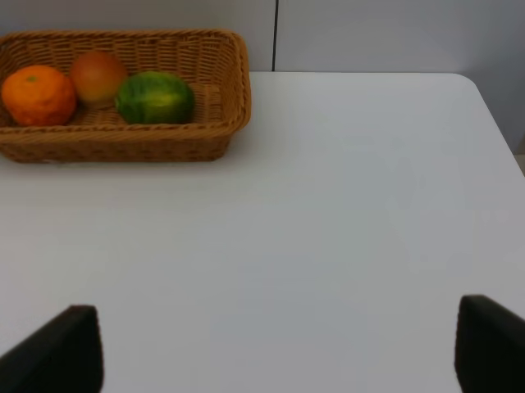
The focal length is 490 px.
Question: Sideways adjustment for the tan basket at (124, 141)?
Answer: 13.6cm left, roughly.

Question: What forward distance along the gripper's axis separates the fingertips from the tan basket at (124, 141)?
Answer: 36.8cm from the fingertips.

